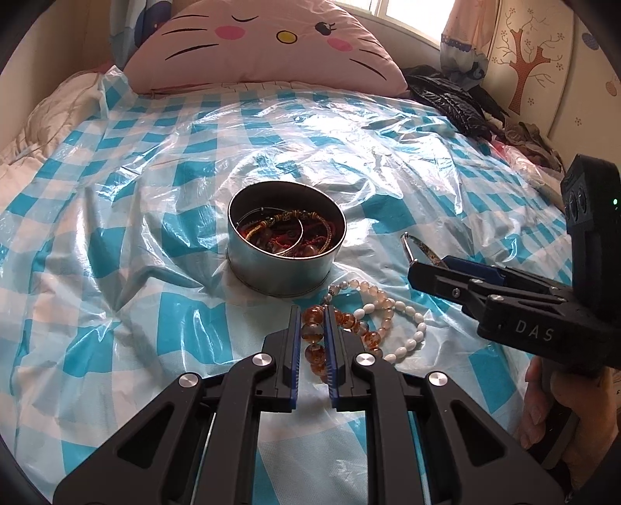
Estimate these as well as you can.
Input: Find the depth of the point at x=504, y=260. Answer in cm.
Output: Roughly 25.7 cm.
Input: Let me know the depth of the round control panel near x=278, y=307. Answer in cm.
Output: Not in the image.
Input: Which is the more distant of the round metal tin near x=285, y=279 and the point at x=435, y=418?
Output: The round metal tin near x=285, y=279.
